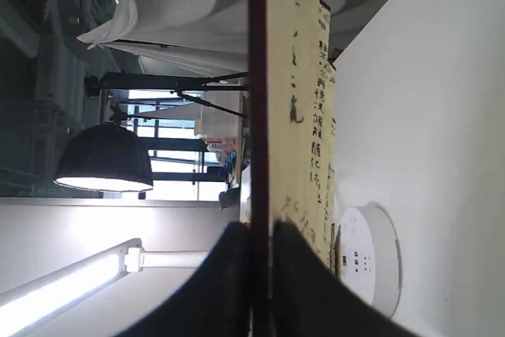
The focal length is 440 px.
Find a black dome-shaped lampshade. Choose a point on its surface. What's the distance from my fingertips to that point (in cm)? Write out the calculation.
Where the fingertips would meet: at (261, 255), depth ≈ 12.1 cm
Black dome-shaped lampshade: at (104, 159), depth ≈ 340.9 cm
Forward = object depth − fingertip depth = 340.9 − 12.1 = 328.8 cm
Right of the fingertips ≈ -121.7 cm
Down from the fingertips ≈ 5.3 cm
Distance = √(forward² + right² + down²) = √(328.8² + (-121.7)² + 5.3²) = 350.6 cm
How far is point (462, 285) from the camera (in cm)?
39.1
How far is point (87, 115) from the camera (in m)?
5.822
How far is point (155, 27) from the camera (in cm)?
225.9
